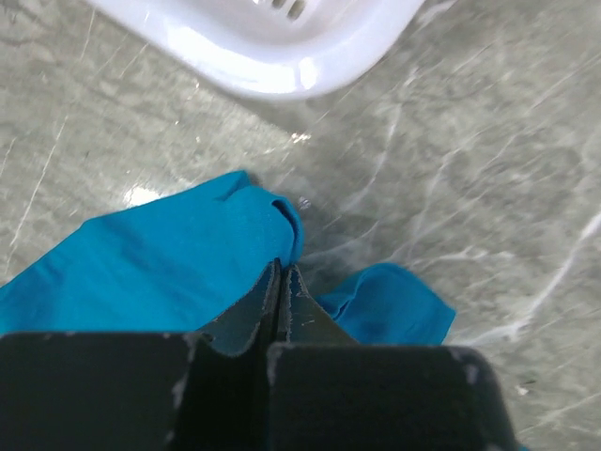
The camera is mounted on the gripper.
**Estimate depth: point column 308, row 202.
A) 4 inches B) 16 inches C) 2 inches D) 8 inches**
D)

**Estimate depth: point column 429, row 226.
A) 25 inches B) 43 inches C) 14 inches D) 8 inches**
D)

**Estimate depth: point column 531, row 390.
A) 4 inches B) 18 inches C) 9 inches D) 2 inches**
C)

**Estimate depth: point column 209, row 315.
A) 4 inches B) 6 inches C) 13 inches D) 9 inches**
D)

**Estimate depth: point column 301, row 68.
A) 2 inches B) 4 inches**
B)

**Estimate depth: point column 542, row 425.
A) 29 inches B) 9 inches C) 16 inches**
B)

